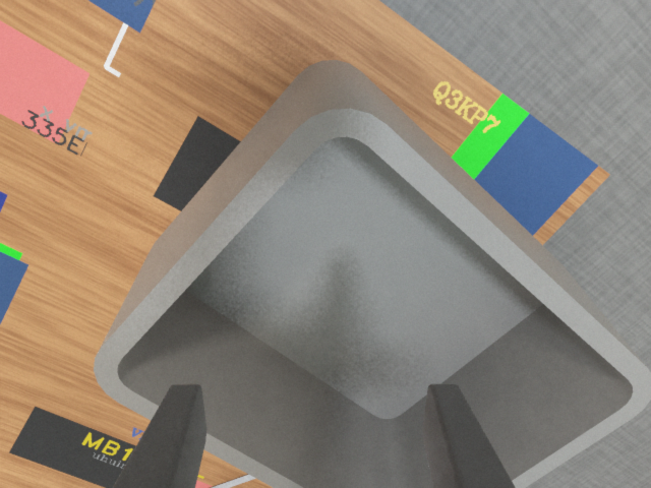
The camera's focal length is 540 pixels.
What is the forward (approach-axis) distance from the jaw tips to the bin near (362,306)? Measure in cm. 12.0
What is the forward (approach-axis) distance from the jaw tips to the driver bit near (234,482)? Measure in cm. 11.9
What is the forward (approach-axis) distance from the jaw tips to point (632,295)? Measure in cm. 12.6
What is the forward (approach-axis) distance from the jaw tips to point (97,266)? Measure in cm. 12.1
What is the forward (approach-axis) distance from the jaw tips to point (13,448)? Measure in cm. 11.9
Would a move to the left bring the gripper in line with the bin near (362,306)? no
